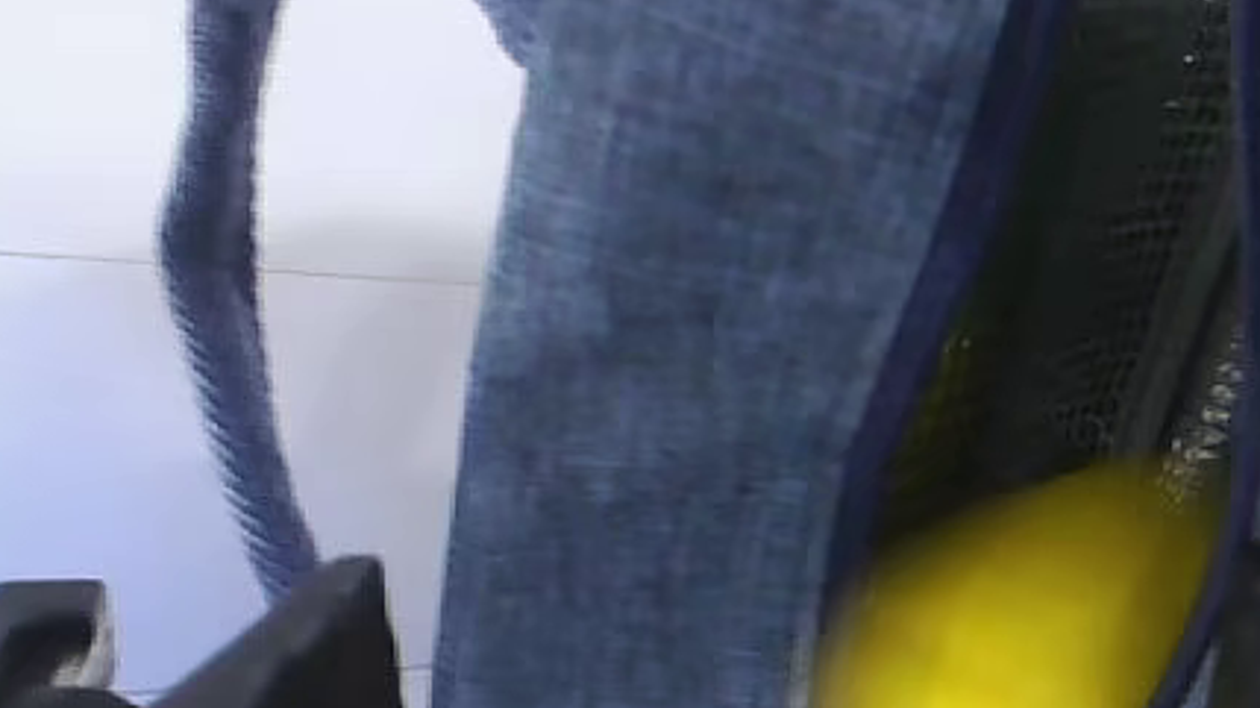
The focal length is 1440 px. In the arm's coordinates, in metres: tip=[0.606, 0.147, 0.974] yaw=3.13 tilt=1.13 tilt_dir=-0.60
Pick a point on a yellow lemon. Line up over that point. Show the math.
Yellow lemon: pixel (1000, 680)
Going straight down, the gripper lands at: (956, 637)
Gap right in the picture ≈ 0.004 m
Gap up in the picture ≈ -0.004 m
Picture right, in the arm's axes = (cos(yaw), sin(yaw)) = (cos(3.13), sin(3.13)) = (-1.000, 0.012)
Picture up, in the arm's axes = (-sin(yaw), cos(yaw)) = (-0.012, -1.000)
Move = gap right * picture right + gap up * picture up = 0.004 * (-1.000, 0.012) + (-0.004) * (-0.012, -1.000) = (-0.004, 0.004) m
Target = tip + move = (0.606, 0.147) + (-0.004, 0.004) = (0.602, 0.151) m
Distance to move = sqrt((-0.004)^2 + 0.004^2) = 0.006 m
Lined up before the move (within 0.02 m)? 0.006 < 0.02, so yes
